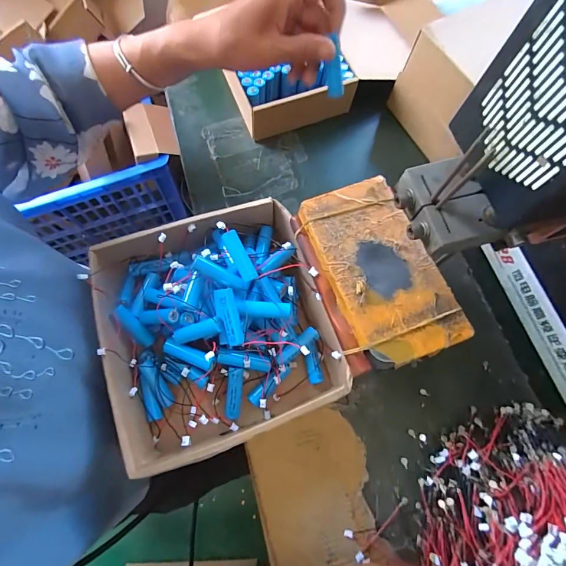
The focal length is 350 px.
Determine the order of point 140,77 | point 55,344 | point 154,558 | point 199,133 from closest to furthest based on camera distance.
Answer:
point 55,344 < point 140,77 < point 199,133 < point 154,558

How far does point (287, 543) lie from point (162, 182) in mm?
779

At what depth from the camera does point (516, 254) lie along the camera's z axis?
0.341 metres

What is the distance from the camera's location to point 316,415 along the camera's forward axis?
0.343 metres

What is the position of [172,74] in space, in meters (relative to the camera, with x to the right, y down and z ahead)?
(-0.101, -0.188, 0.301)

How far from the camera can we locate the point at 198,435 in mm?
312

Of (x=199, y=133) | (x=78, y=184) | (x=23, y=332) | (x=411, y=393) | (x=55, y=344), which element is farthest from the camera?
(x=78, y=184)

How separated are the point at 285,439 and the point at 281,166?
1.006 ft

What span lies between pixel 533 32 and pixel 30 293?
328 mm

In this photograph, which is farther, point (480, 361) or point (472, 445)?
point (480, 361)

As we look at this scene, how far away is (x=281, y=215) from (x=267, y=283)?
0.232 feet

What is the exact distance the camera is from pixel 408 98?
1.406 feet

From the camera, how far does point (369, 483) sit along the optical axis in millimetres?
328

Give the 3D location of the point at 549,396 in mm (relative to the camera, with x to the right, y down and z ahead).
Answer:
(247, 107, 358)

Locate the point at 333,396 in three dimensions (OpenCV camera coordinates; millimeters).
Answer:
(38, 90, 283)

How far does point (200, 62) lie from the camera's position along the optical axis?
0.291 m

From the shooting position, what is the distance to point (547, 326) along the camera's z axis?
0.329m

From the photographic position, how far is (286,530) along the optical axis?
311 mm

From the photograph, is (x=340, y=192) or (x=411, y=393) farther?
(x=411, y=393)

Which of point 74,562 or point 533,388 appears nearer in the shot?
point 74,562

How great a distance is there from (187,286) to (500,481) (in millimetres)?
310

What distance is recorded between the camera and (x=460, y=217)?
0.210 metres
